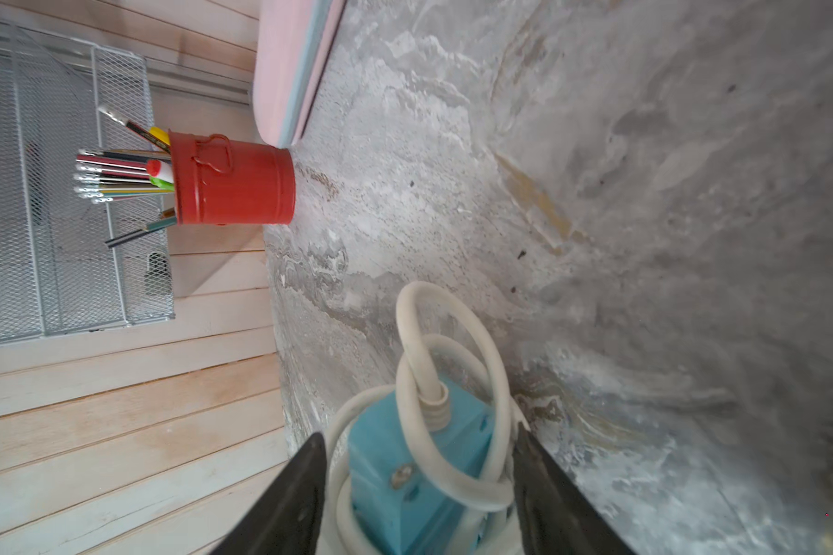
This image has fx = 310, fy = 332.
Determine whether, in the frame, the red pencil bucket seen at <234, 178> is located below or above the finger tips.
Above.
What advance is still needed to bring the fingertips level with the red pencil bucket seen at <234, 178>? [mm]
278 millimeters.
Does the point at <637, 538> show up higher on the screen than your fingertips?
No.
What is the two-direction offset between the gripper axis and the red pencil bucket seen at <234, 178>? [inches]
8.1 inches to the left / 1.0 inches up.
